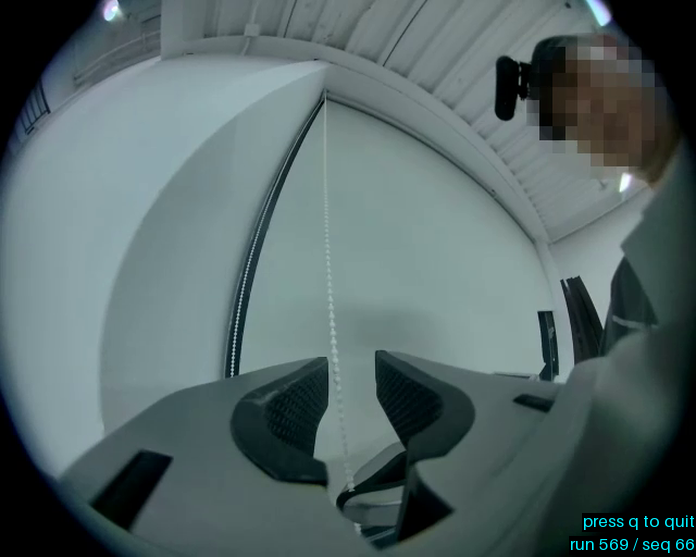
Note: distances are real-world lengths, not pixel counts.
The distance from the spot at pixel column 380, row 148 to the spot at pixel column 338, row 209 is 0.461 m.
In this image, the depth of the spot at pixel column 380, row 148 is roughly 0.583 m.
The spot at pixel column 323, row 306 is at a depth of 0.283 m.
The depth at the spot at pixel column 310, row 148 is 0.429 m.
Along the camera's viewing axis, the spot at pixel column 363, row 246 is 0.359 m out.
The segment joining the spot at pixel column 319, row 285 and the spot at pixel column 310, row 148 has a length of 0.442 m.
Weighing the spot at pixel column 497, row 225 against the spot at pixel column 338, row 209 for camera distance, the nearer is the spot at pixel column 338, row 209.
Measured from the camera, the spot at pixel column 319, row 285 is 0.294 m away.
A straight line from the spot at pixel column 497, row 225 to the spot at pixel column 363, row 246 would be 1.103 m long.
